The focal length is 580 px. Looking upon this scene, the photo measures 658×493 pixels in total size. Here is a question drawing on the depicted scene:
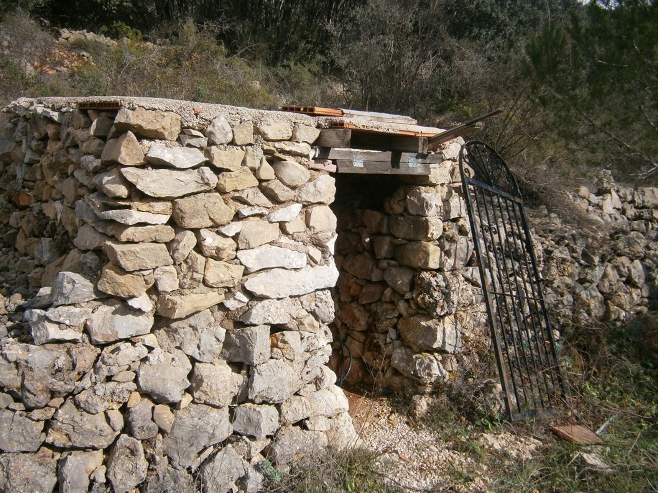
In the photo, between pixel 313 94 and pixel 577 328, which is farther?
pixel 313 94

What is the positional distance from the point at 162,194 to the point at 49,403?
3.96ft

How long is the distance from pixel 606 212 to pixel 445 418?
12.9 feet

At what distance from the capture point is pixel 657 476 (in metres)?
3.72

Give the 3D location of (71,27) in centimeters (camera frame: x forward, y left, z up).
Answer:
(1119, 502, 428)

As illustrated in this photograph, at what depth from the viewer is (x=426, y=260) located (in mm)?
4844

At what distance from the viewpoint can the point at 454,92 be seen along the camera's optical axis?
9.00 m

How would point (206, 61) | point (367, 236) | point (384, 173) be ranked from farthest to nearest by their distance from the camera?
point (206, 61) > point (367, 236) > point (384, 173)

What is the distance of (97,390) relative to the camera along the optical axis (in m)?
2.96

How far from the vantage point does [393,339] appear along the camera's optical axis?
5191 mm

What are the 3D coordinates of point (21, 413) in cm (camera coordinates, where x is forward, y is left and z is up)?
(281, 150, -82)

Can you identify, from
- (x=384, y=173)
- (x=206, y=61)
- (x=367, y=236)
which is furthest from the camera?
(x=206, y=61)

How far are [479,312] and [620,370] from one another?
1464 mm

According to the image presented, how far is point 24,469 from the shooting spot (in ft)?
9.04

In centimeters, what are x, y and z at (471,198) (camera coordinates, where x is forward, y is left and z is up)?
(491, -121, 41)

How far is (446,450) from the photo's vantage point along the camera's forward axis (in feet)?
14.2

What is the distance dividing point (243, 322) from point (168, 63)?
609 centimetres

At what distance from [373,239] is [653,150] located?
3.28 meters

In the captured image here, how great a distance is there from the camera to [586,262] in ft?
20.0

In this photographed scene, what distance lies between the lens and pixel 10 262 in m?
3.90

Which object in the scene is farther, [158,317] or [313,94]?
[313,94]

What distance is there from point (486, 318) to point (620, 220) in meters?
3.11

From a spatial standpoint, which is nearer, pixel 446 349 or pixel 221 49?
pixel 446 349
